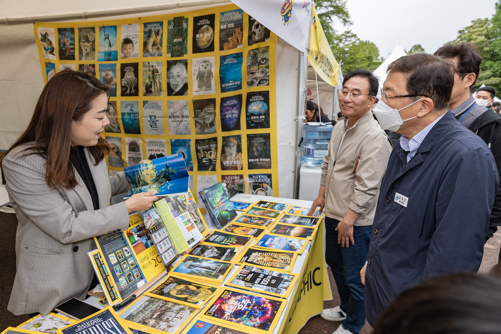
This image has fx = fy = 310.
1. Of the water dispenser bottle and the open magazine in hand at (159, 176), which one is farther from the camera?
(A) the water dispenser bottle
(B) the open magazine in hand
(A) the water dispenser bottle
